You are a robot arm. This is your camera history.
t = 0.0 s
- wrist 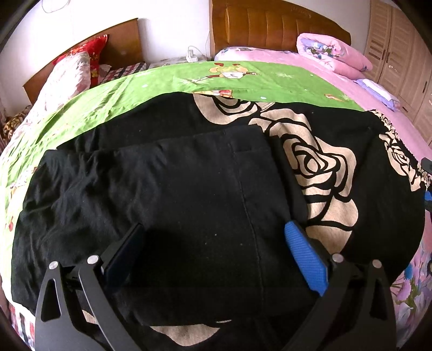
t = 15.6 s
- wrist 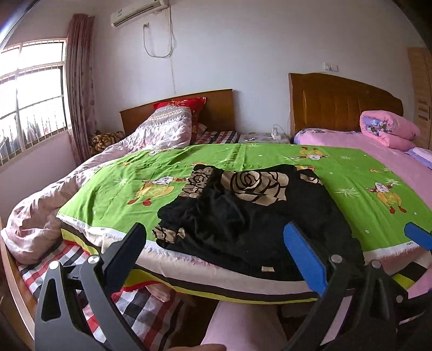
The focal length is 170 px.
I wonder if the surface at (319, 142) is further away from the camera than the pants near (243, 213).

Yes.

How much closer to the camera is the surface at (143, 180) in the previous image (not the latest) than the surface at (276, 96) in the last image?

53.5 in.

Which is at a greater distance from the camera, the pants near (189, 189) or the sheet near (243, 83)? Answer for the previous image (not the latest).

The sheet.

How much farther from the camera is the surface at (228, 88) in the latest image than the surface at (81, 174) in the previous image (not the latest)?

55.6 in.

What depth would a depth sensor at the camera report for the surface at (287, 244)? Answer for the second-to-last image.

Approximately 3.6 in.

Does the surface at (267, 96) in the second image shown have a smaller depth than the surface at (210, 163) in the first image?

No.

